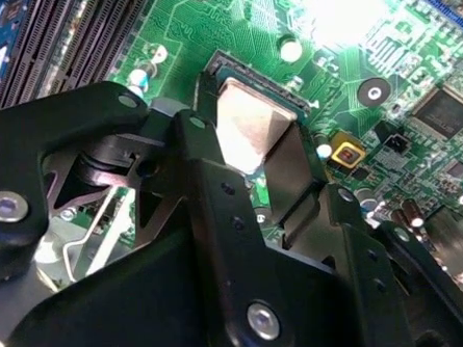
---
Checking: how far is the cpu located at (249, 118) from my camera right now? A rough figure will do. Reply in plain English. The cpu located at (249, 118) sits about 15 cm away.
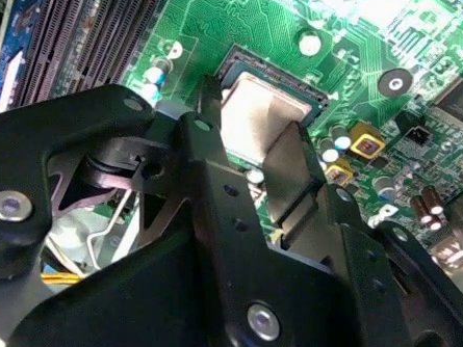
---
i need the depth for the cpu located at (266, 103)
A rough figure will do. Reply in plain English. Maybe 15 cm.
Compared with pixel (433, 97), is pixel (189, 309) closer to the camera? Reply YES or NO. YES
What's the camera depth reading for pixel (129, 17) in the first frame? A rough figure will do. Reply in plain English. I'd estimate 13 cm.
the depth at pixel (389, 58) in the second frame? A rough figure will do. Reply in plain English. 14 cm, roughly.
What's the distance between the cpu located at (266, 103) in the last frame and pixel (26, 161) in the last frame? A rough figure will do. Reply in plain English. Somewhere around 9 cm.
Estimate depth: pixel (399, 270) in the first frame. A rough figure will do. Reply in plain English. I'd estimate 12 cm.
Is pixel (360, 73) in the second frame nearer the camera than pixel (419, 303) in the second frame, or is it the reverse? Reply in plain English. The closer one is pixel (419, 303) in the second frame.
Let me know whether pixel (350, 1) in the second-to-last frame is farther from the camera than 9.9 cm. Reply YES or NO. YES
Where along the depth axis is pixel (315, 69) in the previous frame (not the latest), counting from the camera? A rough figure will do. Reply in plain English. Around 15 cm.
